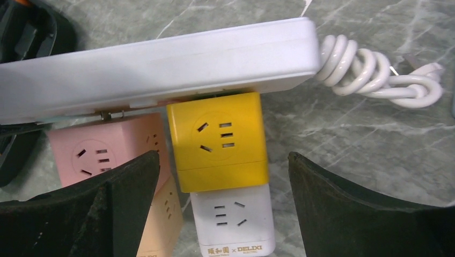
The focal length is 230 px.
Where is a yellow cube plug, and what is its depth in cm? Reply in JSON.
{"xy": [215, 124], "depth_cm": 14.4}
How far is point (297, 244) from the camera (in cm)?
21.6
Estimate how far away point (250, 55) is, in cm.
12.0
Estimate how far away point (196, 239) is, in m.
0.243
